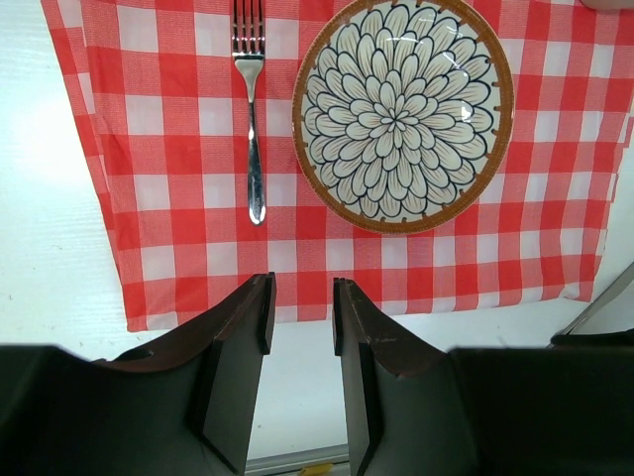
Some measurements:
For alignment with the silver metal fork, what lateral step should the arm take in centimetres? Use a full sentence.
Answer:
For the fingers to line up with the silver metal fork, the hand should shift 5.3 cm left.
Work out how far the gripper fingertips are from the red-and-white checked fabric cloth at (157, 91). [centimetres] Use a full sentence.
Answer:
The distance separating the red-and-white checked fabric cloth from the fingertips is 25.0 cm.
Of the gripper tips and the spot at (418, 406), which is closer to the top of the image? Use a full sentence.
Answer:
The gripper tips are closer to the top edge than the spot at (418, 406).
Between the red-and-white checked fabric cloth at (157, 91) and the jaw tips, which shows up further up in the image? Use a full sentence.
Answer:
The red-and-white checked fabric cloth at (157, 91) is further up in the image.
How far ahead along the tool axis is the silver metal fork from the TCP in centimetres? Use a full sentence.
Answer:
The silver metal fork lies ahead of the gripper tips, along the gripper axis, by 25.0 cm.
